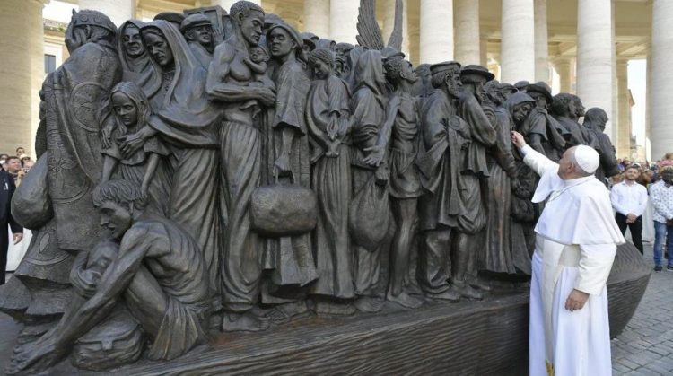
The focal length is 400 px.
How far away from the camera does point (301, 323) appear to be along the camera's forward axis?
9.08 ft

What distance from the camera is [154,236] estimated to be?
89.6 inches

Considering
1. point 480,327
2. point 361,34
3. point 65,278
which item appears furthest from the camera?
point 361,34

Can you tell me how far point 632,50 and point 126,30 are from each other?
36.5 m

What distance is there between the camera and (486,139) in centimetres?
355

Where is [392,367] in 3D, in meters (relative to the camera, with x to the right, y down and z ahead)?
(0.40, 1.27, 2.79)

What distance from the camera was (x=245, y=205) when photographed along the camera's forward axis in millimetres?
2637

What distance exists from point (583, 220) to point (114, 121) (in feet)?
10.5

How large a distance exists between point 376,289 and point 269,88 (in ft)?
5.77

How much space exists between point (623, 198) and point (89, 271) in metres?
9.13

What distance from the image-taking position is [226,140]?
105 inches

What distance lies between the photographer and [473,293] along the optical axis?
3.45 metres

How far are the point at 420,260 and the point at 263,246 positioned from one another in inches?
57.6

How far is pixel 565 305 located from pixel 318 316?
174 cm

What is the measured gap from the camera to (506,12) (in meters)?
17.6

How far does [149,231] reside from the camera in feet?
7.47

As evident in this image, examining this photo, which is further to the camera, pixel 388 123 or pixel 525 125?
pixel 525 125

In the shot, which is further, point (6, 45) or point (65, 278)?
point (6, 45)

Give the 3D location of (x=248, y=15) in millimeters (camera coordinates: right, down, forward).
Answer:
(-623, -1213, 2785)

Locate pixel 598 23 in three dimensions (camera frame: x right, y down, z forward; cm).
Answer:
(1100, -688, 1658)

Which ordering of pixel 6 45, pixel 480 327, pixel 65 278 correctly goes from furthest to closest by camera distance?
pixel 6 45, pixel 480 327, pixel 65 278

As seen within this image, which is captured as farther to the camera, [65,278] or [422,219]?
[422,219]

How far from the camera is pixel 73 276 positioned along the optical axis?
2.20m
